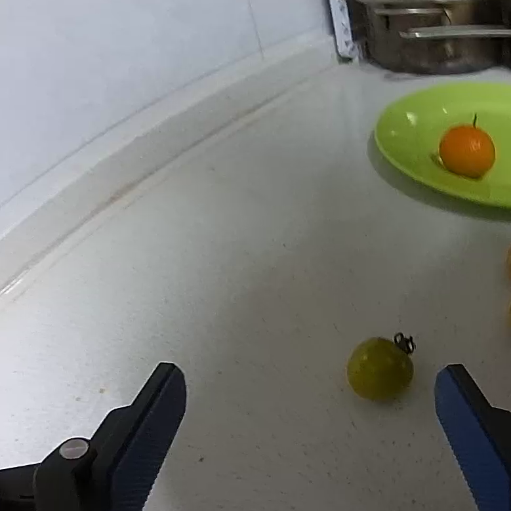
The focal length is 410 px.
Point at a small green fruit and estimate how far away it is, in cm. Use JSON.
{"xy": [380, 367], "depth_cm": 16.3}
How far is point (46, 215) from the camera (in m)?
0.313
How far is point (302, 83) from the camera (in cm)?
49.8
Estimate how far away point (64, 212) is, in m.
0.326
